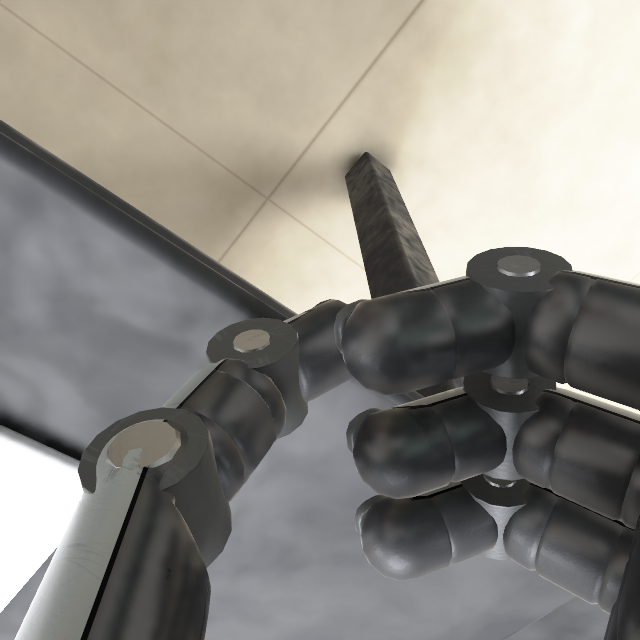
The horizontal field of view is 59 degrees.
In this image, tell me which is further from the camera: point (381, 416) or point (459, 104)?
point (459, 104)

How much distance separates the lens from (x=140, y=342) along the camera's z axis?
142mm

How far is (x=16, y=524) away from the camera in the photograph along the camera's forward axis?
0.17 meters

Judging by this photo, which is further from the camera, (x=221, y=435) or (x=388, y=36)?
(x=388, y=36)

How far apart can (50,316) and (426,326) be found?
9.9 cm

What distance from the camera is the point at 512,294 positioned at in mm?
83

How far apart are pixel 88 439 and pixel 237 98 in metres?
0.75

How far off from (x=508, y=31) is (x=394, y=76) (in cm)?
16.6

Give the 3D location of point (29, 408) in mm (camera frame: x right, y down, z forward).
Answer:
(-79, 24, 153)

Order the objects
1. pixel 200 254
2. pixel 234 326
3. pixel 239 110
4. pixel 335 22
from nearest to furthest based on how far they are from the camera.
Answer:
1. pixel 234 326
2. pixel 200 254
3. pixel 335 22
4. pixel 239 110

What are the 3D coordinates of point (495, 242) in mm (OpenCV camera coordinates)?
(298, -132, 957)

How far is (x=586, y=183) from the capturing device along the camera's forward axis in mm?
906

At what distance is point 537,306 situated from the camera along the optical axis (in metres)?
0.08

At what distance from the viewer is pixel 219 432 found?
0.10 m

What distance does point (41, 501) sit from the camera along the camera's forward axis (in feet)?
0.53

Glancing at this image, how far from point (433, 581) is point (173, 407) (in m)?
0.14

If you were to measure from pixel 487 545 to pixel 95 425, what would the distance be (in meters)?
0.11

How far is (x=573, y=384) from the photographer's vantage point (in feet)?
0.27

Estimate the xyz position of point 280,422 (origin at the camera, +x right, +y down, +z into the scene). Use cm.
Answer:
(-0.8, 2.0, 11.1)

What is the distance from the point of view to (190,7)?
75.6cm

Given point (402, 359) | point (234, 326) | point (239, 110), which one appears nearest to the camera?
point (402, 359)

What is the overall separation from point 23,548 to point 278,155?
2.510 feet

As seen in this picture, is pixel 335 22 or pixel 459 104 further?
pixel 459 104
